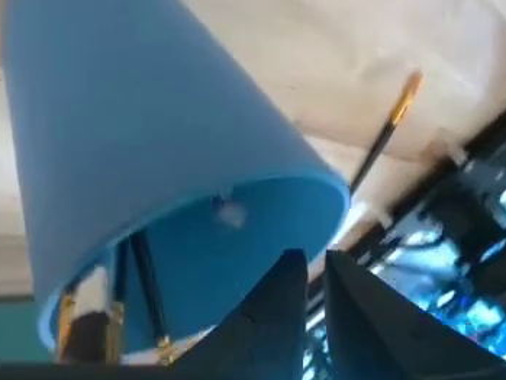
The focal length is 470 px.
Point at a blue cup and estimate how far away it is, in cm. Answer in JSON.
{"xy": [150, 148], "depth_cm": 9.7}
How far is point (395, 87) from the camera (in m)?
0.338
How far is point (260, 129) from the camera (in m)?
0.110
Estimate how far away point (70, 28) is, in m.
0.128
